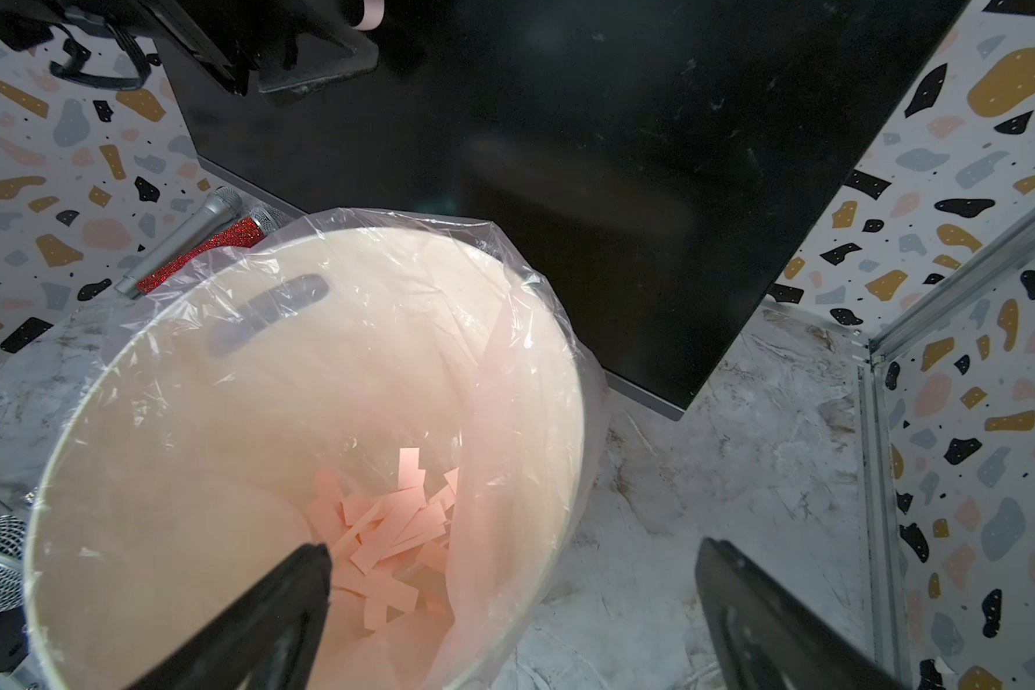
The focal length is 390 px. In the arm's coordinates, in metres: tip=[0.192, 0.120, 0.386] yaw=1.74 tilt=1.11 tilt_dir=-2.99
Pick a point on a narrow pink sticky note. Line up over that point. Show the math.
Narrow pink sticky note: pixel (322, 514)
Going straight down, the gripper lands at: (513, 600)
Error right in the image ≈ -0.161 m
Error up in the image ≈ 0.071 m
Image right, in the arm's axes = (cos(yaw), sin(yaw)) = (cos(1.74), sin(1.74)) = (-0.168, 0.986)
Image up, in the arm's axes = (-sin(yaw), cos(yaw)) = (-0.986, -0.168)
Move = error right × image right + error up × image up = -0.161 × (-0.168, 0.986) + 0.071 × (-0.986, -0.168) = (-0.043, -0.171) m
Goal = tip + move = (0.192, 0.120) + (-0.043, -0.171) = (0.149, -0.051) m
Distance to move = √((-0.043)² + (-0.171)²) = 0.176 m
Lined up before moving (within 0.02 m)? 0.176 ≥ 0.02, so no
